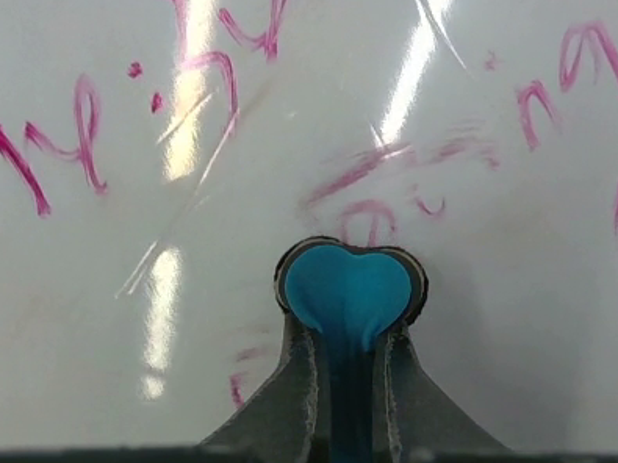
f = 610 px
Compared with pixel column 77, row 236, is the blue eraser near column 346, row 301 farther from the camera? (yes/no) No
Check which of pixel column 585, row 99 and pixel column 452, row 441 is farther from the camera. Pixel column 585, row 99
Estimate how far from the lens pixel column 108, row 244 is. 16.0 cm
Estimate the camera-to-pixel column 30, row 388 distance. 17.0 cm
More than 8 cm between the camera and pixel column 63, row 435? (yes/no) Yes
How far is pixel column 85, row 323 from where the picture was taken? 16.4 cm
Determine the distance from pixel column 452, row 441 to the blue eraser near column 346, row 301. 5.2 cm
